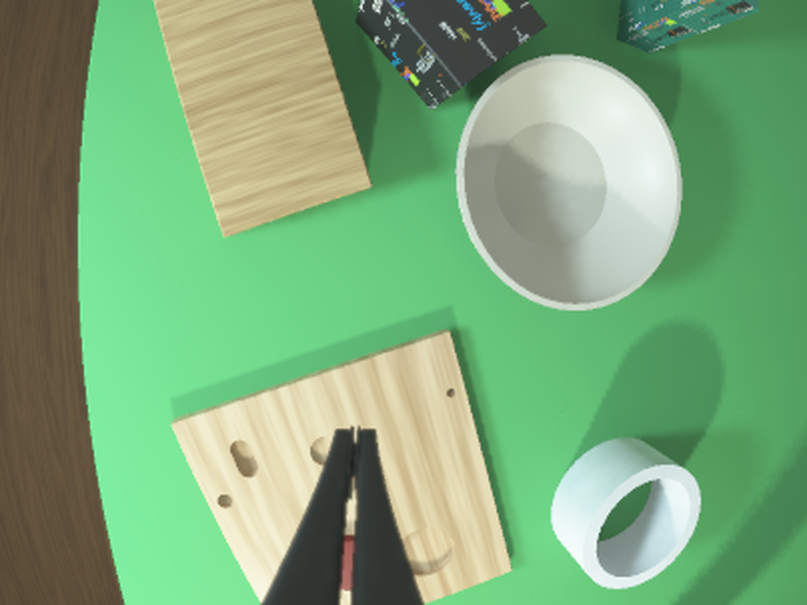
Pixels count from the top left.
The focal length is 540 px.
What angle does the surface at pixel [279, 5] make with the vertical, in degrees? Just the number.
90

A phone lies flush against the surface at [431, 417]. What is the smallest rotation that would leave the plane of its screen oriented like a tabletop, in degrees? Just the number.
0

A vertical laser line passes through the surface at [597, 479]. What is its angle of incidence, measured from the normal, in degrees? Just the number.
90

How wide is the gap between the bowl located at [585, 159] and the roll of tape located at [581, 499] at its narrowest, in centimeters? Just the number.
11

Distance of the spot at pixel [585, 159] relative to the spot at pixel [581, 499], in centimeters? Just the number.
21

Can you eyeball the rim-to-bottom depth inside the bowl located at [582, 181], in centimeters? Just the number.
3

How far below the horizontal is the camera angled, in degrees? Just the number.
76

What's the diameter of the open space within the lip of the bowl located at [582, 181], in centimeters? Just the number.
13

